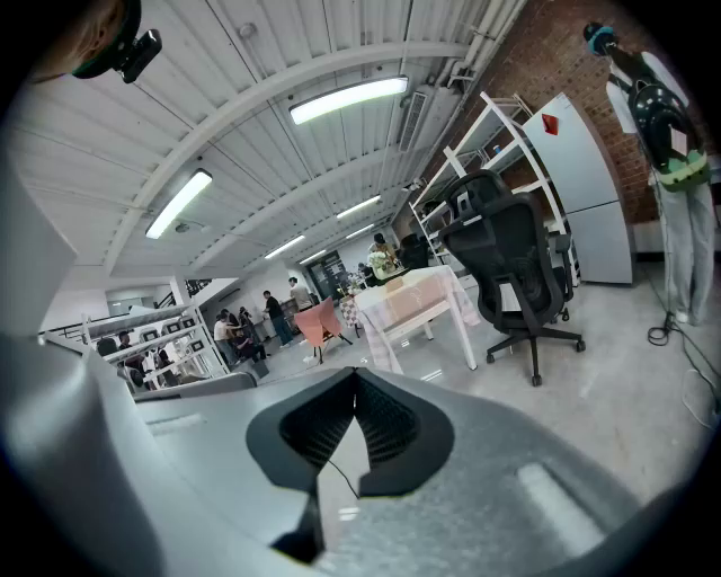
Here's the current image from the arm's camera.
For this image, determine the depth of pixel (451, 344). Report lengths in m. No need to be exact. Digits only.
1.43
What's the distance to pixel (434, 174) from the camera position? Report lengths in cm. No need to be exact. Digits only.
314
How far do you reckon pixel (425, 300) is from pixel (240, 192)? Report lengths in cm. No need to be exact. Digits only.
295
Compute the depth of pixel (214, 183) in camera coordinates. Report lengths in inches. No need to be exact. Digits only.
66
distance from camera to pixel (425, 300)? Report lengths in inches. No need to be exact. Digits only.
37
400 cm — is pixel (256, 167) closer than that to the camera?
yes
